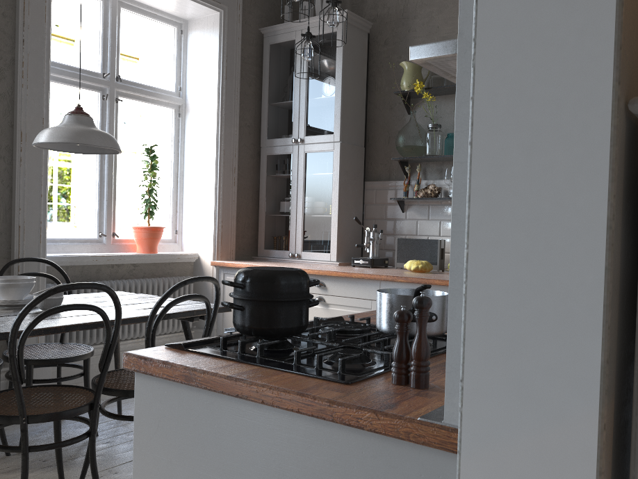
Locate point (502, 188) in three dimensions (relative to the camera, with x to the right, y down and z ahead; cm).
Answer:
(23, -6, 77)

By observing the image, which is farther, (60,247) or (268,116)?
(268,116)

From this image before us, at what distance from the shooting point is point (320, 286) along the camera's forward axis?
4121 millimetres

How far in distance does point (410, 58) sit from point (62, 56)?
7.09 metres

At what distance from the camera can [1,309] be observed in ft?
8.95

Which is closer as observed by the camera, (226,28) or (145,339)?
(145,339)

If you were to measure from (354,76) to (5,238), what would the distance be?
2680mm

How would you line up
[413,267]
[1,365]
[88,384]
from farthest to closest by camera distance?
[413,267], [88,384], [1,365]

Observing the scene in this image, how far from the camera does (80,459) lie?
115 inches

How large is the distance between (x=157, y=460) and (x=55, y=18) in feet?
26.2

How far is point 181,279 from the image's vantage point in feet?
15.4

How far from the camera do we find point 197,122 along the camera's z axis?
4904mm

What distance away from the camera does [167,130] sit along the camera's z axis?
9353 millimetres

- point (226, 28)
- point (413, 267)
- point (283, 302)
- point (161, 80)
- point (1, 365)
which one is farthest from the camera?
point (161, 80)

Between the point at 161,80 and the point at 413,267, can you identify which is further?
the point at 161,80

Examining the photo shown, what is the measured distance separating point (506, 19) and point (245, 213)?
438cm

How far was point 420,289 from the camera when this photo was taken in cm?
130

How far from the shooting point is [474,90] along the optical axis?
2.60 ft

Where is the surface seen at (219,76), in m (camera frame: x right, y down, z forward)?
(-0.76, -1.26, 4.78)

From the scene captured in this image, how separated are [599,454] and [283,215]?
432 cm

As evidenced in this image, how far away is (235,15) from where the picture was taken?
4862 mm

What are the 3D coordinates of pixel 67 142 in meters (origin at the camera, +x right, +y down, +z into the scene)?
(-1.07, -0.41, 2.65)

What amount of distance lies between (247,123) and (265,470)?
4.23 m
